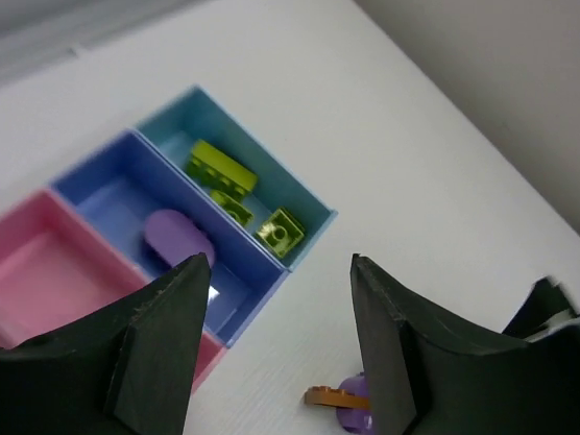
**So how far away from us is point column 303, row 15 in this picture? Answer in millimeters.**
around 553 mm

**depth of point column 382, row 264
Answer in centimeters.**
around 44.6 cm

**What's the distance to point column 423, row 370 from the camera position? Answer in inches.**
around 2.6 in

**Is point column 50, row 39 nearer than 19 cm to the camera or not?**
no

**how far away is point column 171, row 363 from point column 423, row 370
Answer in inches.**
around 2.7 in

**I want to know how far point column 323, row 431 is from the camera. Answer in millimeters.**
around 355 mm

